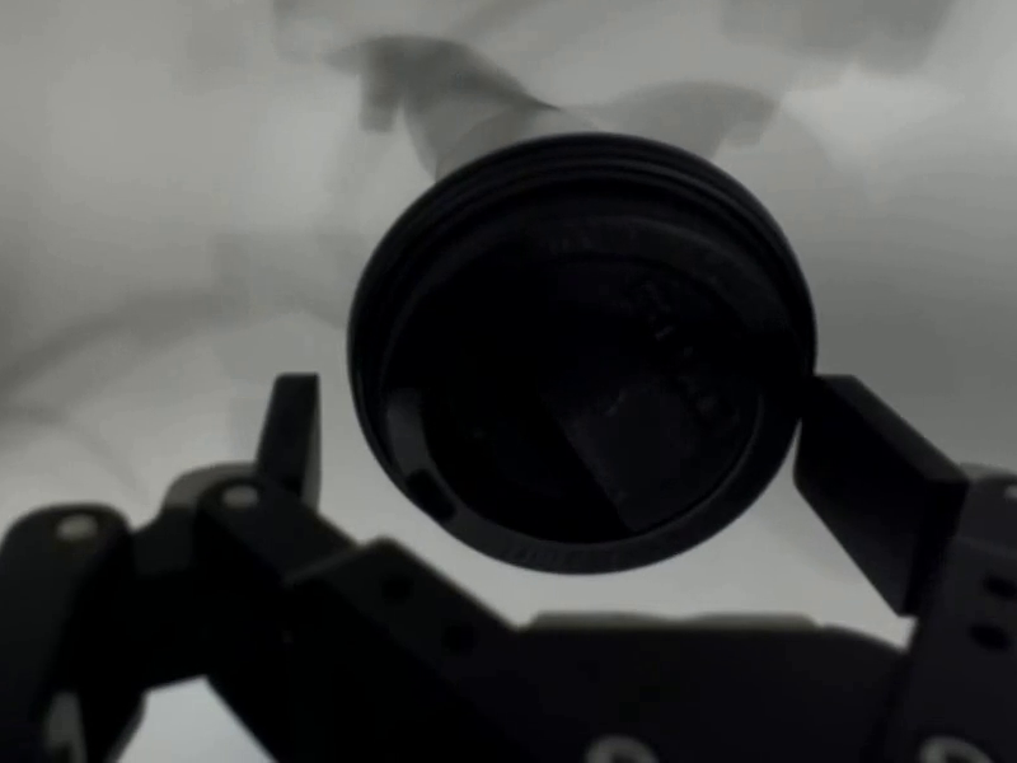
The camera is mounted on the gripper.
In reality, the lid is 0.078 m wide.
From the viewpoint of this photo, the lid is 0.152 m away.
